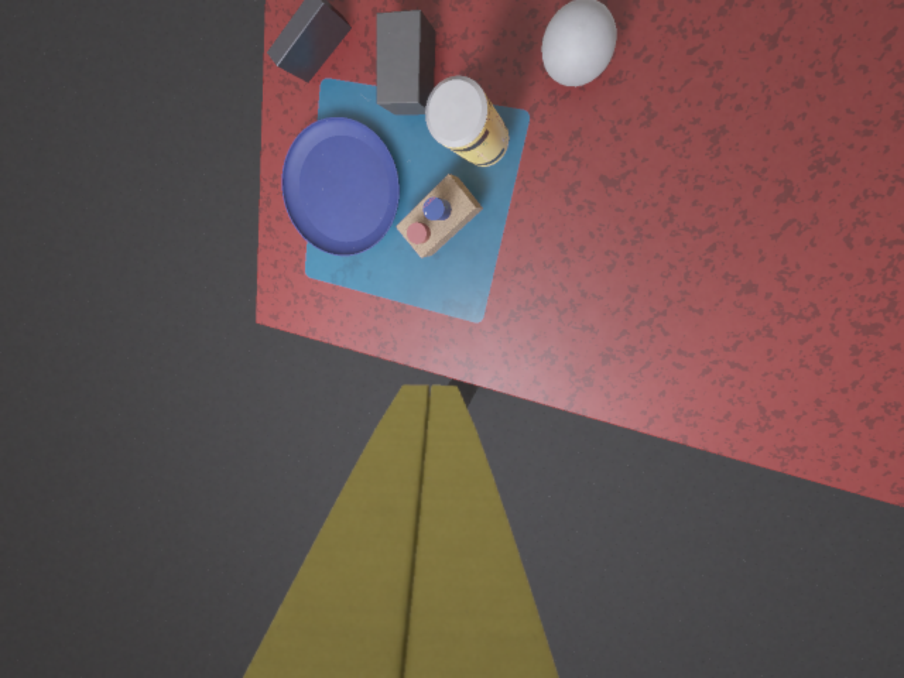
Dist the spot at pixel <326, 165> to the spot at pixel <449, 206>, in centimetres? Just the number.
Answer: 18.5
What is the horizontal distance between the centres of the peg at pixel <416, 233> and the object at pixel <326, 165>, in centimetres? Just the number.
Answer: 12.7
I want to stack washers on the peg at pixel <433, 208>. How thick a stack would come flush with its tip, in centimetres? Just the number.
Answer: 2.9
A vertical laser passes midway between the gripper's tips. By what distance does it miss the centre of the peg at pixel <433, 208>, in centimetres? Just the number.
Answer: 12.1
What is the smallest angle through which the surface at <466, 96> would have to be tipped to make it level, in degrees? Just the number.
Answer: 0
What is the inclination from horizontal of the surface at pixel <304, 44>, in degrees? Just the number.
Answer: 89
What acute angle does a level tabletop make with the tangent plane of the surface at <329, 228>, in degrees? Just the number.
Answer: 0
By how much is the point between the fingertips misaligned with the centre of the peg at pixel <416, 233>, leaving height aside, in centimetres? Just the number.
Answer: 13.3
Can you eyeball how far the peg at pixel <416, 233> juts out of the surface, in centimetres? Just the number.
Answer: 1.5
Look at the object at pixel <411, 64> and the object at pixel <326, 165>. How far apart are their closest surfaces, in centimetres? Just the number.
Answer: 2.9
